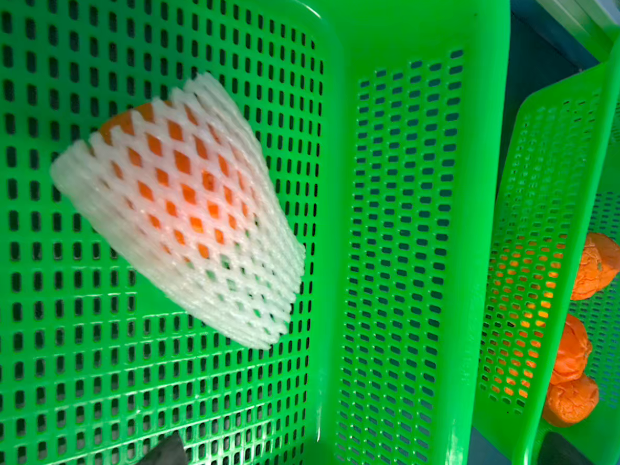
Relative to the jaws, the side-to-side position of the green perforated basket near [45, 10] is 4.9 in left.
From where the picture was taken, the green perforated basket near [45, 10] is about 5.4 in away.
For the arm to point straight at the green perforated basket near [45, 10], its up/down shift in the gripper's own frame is 3.9 in up.
